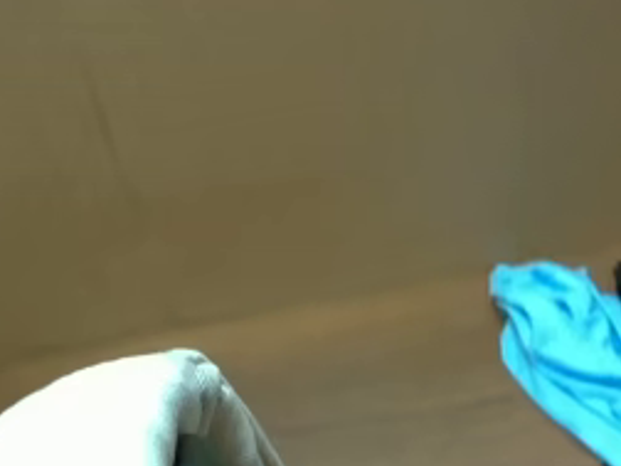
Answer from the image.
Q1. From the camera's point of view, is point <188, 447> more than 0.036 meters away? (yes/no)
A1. Yes

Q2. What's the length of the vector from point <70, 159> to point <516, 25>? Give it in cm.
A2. 42.7

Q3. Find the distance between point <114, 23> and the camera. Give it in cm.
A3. 66.5

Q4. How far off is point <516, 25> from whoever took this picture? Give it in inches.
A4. 29.6

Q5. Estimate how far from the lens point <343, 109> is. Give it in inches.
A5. 30.5

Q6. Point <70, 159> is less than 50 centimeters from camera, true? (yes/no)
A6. No

